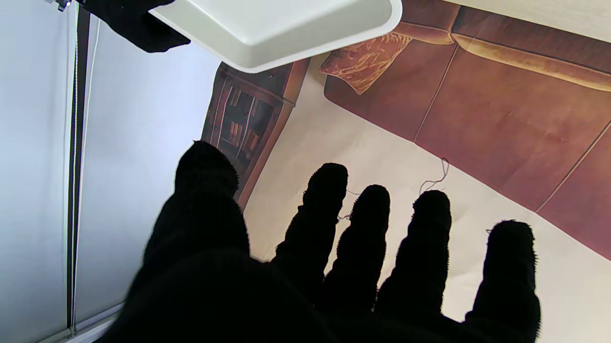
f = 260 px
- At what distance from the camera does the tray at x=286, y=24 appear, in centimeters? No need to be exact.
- It's about 38 centimeters away.
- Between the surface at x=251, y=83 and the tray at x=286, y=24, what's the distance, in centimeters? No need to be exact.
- Around 59 centimeters, point to point.
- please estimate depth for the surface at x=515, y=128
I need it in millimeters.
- Roughly 590 millimeters.
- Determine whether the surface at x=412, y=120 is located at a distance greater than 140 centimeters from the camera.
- no
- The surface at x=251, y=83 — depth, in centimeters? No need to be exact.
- That's 94 centimeters.
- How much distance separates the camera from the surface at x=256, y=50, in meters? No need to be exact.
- Roughly 0.43 meters from the viewpoint.
